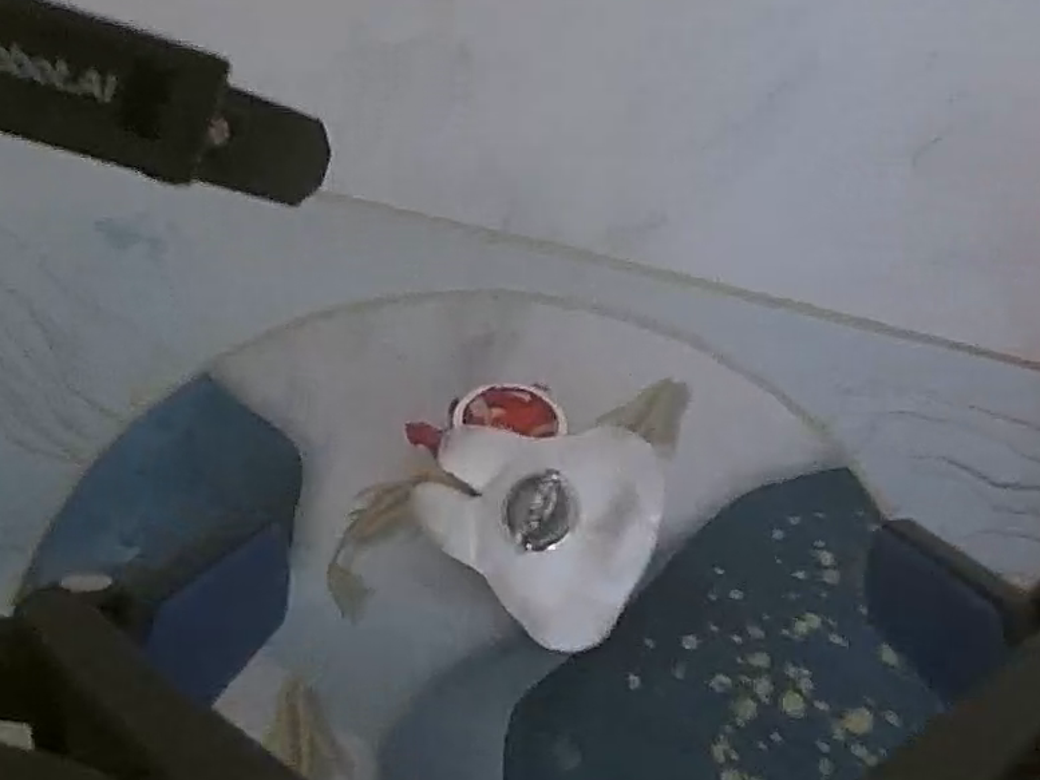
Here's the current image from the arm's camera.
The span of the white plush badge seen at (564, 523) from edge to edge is 5.7 cm.
